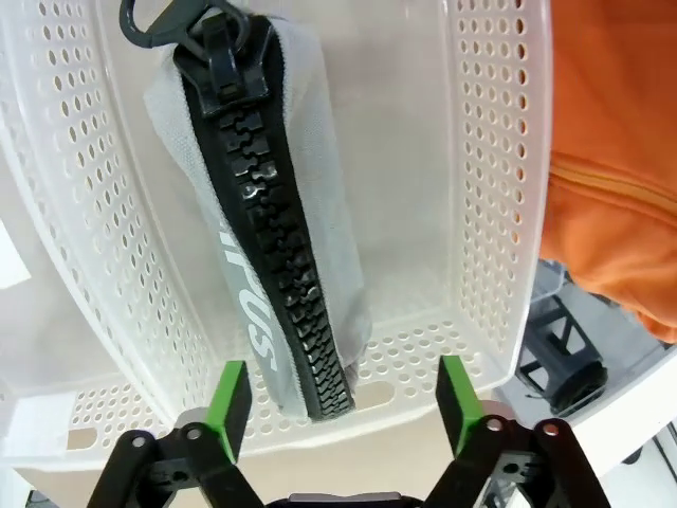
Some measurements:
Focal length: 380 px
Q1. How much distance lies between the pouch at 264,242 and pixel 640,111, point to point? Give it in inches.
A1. 7.6 in

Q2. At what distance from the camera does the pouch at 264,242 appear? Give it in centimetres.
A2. 12.7 cm

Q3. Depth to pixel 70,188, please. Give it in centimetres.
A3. 12.9 cm

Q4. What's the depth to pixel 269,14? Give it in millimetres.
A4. 161 mm

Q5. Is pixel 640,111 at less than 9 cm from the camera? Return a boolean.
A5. False

